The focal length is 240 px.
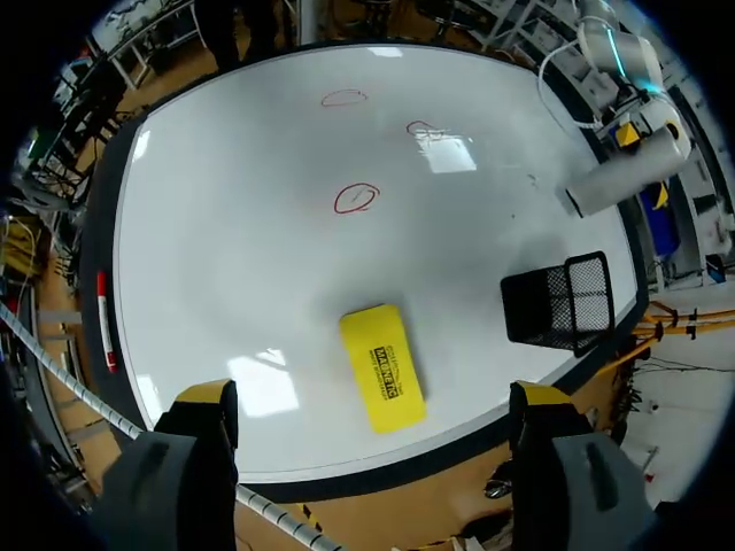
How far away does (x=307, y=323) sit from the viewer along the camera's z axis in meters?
0.209

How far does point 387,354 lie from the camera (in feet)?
0.620

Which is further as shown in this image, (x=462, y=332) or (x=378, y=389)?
(x=462, y=332)

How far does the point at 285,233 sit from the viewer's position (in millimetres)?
216

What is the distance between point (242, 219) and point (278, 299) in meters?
0.090

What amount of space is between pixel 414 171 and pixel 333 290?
151 mm

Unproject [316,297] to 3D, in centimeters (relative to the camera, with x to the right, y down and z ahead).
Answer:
(-5.1, 1.5, 21.2)

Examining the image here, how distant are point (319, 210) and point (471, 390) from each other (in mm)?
237

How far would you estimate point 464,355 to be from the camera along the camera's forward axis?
0.221 metres

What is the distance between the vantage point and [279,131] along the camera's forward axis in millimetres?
229

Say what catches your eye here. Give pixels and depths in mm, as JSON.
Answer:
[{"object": "eraser", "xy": [381, 367], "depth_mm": 187}]

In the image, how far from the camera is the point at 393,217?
22.9 cm

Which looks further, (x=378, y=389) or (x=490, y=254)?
(x=490, y=254)

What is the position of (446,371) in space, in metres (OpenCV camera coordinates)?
(0.071, 0.088, 0.217)

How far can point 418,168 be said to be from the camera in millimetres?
240

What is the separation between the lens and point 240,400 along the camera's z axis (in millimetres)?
191

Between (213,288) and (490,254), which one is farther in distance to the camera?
(490,254)

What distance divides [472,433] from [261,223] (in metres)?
0.316
